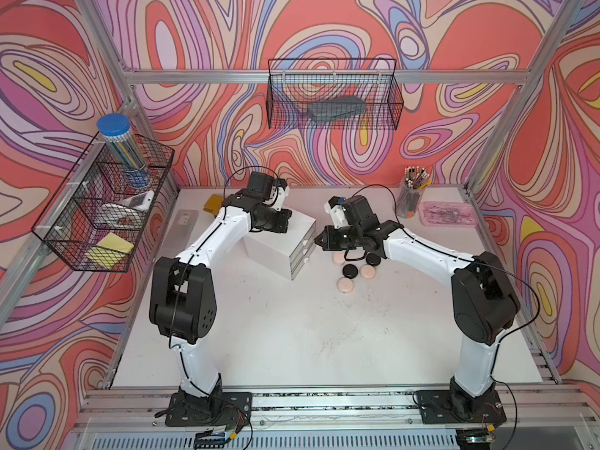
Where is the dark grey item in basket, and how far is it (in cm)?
(349, 105), 89.5 cm
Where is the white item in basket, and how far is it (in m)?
(141, 201), 0.743 m
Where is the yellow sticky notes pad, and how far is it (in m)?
(108, 252), 0.644 m
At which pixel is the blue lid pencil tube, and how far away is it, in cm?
(116, 129), 71.0 cm
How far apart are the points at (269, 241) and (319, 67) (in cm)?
53.2
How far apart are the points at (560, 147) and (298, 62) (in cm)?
75.2
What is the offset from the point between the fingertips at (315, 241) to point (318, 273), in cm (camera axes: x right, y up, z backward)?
1.0, -10.8, -7.1
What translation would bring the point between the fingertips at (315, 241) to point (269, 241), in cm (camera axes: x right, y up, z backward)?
-13.2, 0.3, 1.8
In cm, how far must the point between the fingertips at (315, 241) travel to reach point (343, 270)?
15.1
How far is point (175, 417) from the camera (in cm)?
73.2
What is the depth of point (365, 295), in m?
0.94
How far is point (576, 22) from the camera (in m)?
0.78
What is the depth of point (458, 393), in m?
0.67
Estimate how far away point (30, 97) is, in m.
0.62
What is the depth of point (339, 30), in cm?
84.5
